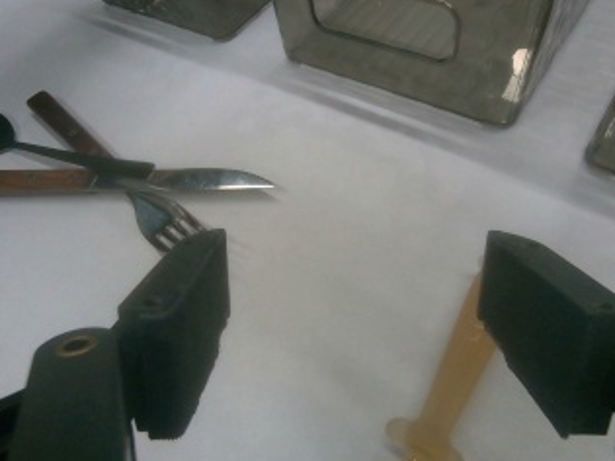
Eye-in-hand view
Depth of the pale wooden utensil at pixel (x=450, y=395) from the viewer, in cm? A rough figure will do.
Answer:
14 centimetres
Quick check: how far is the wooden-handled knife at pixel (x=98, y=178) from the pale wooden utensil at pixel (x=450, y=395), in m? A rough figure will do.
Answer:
0.21 metres
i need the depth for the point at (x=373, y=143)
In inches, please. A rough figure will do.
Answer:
9 inches
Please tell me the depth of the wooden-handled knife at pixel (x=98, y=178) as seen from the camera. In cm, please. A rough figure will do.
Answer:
24 centimetres
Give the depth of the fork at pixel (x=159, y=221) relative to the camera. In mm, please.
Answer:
220 millimetres
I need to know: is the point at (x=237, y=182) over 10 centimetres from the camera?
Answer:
yep
